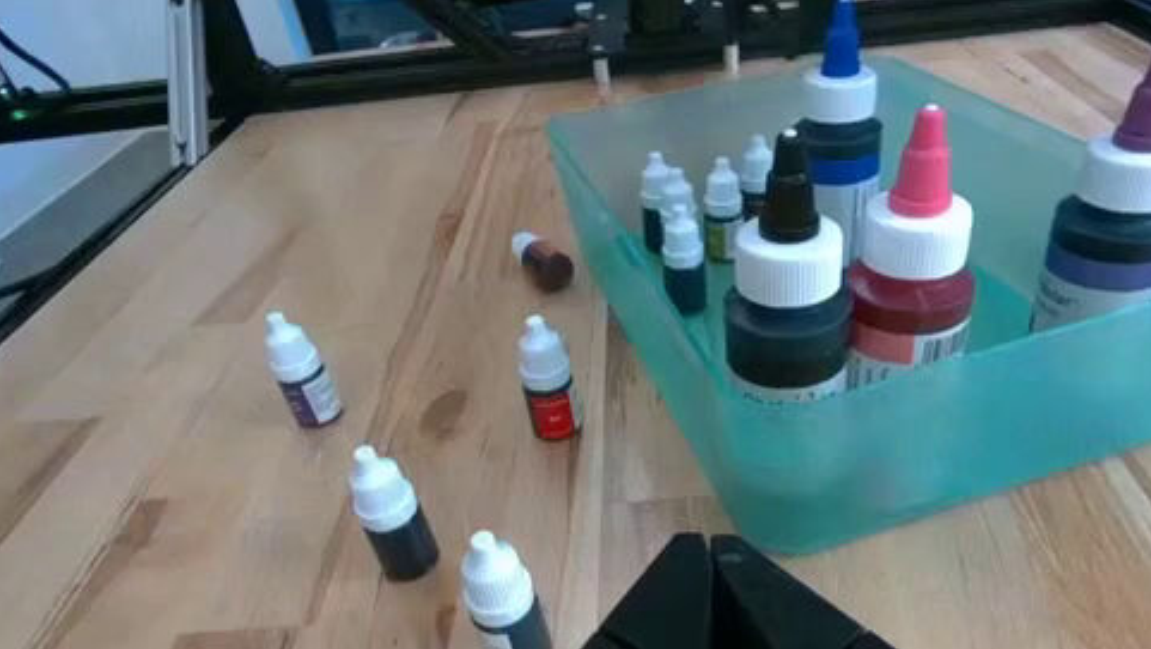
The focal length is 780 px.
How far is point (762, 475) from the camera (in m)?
0.21
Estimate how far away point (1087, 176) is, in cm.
22.8
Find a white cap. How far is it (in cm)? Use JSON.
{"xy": [496, 580], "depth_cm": 19.8}
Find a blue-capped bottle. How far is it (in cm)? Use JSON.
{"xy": [843, 128], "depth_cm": 28.7}
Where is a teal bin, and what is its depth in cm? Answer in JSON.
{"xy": [831, 468], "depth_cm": 21.1}
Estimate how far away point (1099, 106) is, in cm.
49.0
